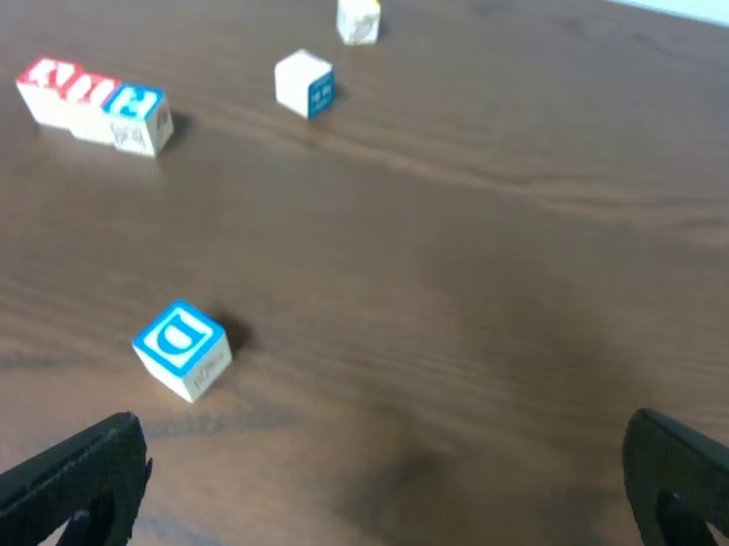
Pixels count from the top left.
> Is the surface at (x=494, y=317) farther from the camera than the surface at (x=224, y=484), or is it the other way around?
The surface at (x=494, y=317).
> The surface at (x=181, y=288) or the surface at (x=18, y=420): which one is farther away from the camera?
The surface at (x=181, y=288).
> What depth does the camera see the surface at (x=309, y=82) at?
33.8 centimetres.
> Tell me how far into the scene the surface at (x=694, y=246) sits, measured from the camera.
32.6 centimetres.
